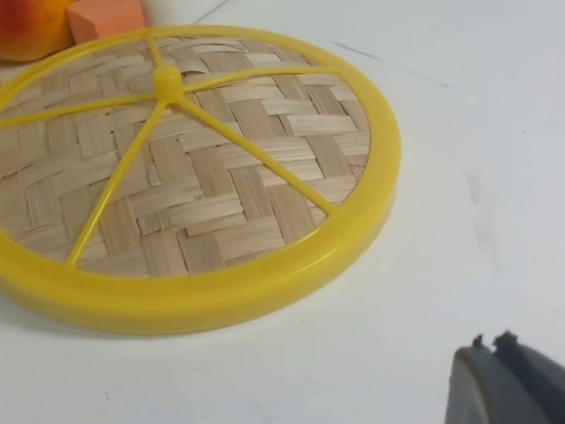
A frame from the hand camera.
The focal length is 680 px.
camera-to-surface at (11, 226) distance: 288 mm
camera-to-surface at (468, 205) distance: 321 mm
camera-to-lid located at (175, 177) distance: 295 mm
camera-to-surface at (213, 413) distance: 253 mm
camera-to-surface at (241, 187) distance: 293 mm
camera-to-surface at (526, 68) distance: 395 mm
camera-to-surface at (92, 55) distance: 380 mm
measured distance the lid located at (175, 177) to the surface at (92, 55): 128 mm
